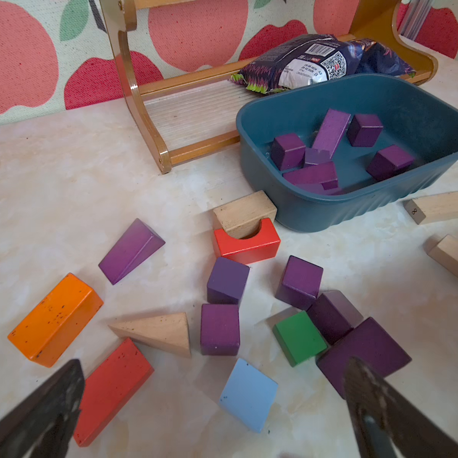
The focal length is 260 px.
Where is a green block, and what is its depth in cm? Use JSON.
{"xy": [300, 339], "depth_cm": 20.1}
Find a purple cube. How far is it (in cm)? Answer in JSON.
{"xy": [218, 325], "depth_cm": 19.3}
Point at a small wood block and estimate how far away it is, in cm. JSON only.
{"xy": [45, 333], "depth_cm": 19.0}
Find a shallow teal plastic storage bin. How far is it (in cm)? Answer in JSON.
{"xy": [424, 126], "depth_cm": 31.1}
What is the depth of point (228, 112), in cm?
41.1
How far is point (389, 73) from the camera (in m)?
0.381
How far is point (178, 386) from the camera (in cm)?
19.6
